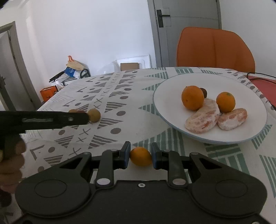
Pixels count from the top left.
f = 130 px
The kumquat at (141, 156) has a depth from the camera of 5 in.
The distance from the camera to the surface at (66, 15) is 50 in.
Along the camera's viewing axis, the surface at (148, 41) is 57 in out.
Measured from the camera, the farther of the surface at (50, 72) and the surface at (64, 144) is the surface at (50, 72).
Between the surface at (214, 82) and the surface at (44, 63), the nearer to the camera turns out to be the surface at (214, 82).
